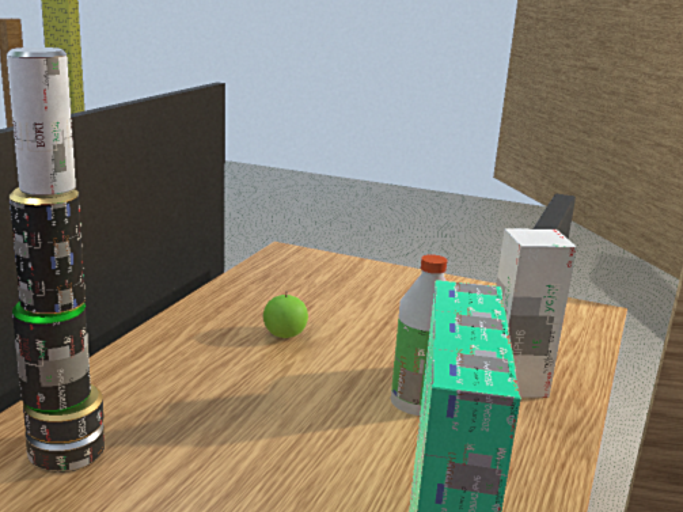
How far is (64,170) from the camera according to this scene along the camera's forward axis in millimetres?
709

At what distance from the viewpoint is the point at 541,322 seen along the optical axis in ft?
3.259

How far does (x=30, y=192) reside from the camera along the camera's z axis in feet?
2.308

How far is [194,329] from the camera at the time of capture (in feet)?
3.772

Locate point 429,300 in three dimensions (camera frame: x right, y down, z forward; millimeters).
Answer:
(102, 53, 924)

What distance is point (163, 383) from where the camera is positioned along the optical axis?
99.1 centimetres

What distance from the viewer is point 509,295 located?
988mm

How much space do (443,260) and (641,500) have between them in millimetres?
897

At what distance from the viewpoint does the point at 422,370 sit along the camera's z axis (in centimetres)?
94.5

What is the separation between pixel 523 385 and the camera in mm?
1023

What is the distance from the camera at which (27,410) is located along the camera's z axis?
0.784 metres

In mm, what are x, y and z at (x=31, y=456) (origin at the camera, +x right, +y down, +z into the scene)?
(-333, 217, 797)

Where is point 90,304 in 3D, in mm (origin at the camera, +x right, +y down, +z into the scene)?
(-408, 80, 1219)
